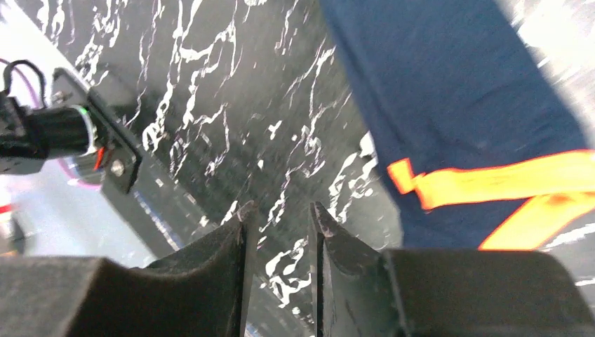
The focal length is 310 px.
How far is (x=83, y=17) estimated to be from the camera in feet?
1.178

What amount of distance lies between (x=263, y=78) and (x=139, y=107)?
0.178 m

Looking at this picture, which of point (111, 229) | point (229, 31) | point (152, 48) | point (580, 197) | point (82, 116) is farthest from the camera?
point (111, 229)

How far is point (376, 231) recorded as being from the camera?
0.741 feet

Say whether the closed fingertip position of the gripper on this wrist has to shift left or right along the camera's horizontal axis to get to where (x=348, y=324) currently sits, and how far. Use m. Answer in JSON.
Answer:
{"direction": "right", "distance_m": 0.018}

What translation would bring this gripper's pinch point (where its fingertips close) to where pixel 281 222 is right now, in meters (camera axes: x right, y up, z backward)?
(-0.007, -0.027, -0.122)

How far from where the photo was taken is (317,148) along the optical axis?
9.28 inches

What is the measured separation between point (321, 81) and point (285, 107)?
37 millimetres

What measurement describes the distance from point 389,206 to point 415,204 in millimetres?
25

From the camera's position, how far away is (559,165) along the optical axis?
0.150m

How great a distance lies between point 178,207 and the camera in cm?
34.9

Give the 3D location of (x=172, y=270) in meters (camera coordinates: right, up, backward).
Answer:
(-0.027, -0.021, -0.065)

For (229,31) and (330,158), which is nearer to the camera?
(330,158)

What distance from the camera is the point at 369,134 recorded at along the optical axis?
8.18 inches

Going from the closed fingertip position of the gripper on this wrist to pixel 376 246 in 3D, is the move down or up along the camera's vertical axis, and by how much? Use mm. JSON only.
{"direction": "down", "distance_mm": 39}

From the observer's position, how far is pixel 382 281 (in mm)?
42

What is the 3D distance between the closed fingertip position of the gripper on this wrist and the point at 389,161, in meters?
0.087

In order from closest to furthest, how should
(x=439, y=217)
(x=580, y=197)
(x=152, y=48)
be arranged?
(x=580, y=197) → (x=439, y=217) → (x=152, y=48)

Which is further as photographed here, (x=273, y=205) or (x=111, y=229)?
(x=111, y=229)

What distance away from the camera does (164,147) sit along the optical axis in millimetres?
334

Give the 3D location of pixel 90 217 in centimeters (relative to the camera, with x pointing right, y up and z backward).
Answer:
(-32.6, -7.2, -47.2)

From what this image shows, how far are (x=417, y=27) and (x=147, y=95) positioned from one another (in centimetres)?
27.9

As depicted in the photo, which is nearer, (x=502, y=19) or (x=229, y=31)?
(x=502, y=19)

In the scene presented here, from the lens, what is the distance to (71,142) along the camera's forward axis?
36.3 cm

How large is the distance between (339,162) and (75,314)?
0.668 feet

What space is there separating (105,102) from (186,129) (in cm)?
15.0

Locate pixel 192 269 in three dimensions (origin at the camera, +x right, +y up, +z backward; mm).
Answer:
(-23, -22, -67)
